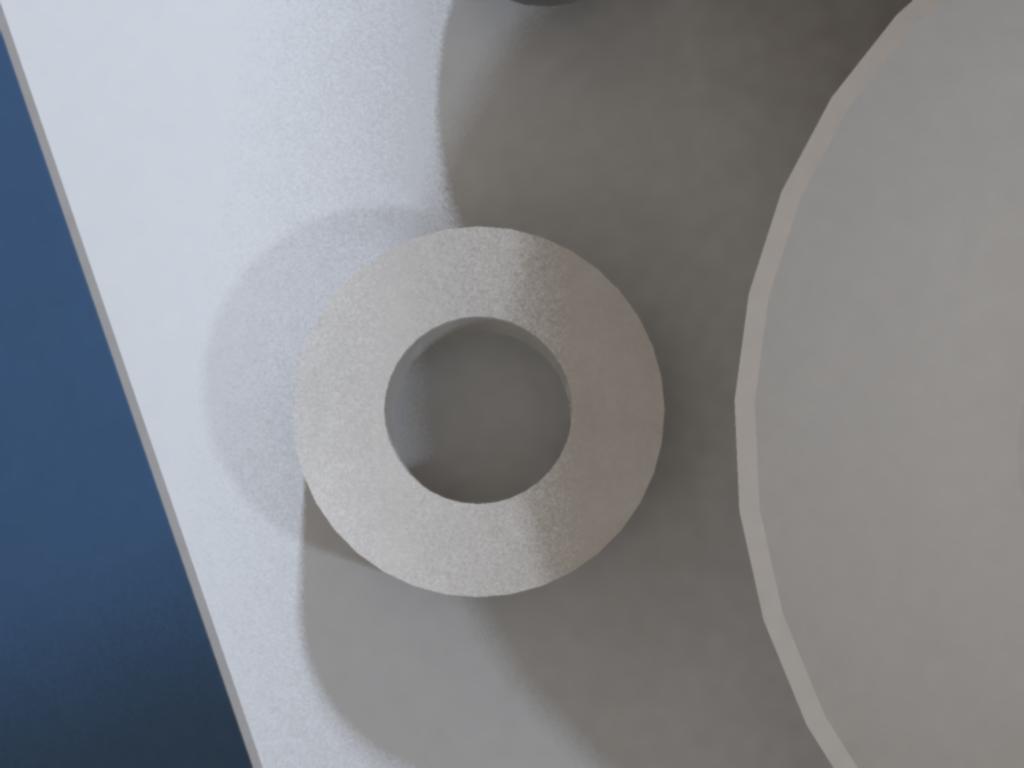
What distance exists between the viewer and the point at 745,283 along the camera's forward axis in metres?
0.324

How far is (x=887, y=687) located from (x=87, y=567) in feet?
3.331

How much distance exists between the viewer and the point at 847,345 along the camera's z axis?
0.298 meters

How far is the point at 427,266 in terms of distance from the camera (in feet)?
1.004

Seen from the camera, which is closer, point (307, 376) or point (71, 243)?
point (307, 376)

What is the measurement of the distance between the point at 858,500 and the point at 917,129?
0.204ft

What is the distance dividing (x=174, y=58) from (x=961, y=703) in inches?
7.13

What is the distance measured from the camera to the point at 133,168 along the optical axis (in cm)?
32.8

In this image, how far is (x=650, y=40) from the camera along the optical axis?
329 millimetres

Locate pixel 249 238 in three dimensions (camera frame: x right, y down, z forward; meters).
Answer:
(-0.048, -0.027, 0.327)

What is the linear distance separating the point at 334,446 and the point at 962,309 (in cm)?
11.2

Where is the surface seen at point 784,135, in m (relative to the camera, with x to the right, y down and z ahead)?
(0.050, -0.045, 0.327)

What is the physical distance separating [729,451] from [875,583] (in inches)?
1.51

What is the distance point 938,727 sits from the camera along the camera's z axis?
291mm

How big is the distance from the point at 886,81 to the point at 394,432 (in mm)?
107

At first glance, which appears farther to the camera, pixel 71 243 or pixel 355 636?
pixel 71 243

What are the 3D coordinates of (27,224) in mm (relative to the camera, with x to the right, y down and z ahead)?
(-343, -113, 1263)

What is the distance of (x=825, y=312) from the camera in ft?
0.955

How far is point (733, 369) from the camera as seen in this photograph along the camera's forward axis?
1.057ft

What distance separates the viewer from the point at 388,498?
0.302 m
